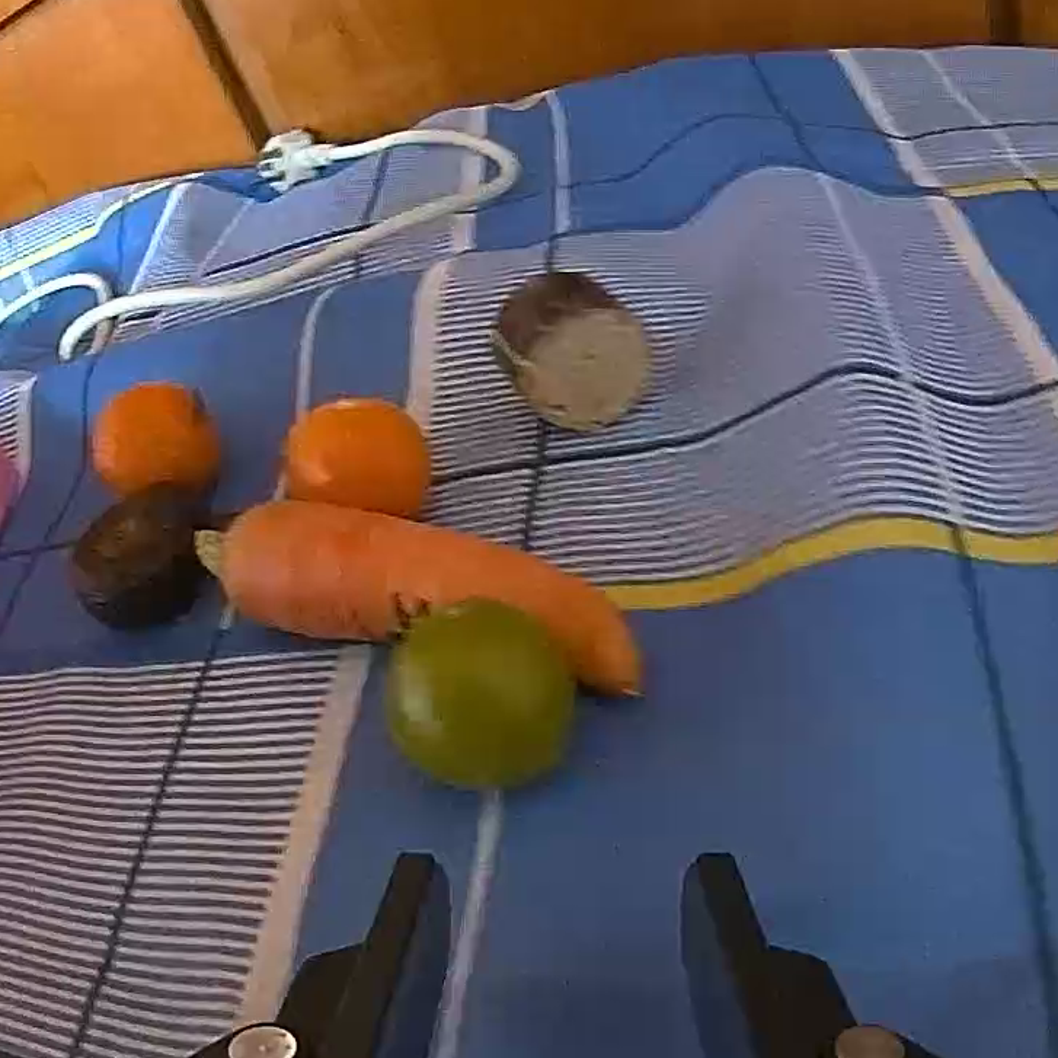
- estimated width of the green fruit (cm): 3.1
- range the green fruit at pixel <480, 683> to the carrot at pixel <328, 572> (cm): 5.2
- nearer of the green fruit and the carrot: green fruit
